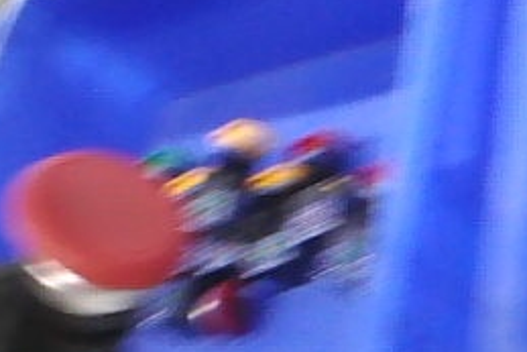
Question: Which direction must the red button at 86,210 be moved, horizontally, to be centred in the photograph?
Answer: right

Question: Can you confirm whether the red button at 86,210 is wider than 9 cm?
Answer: no

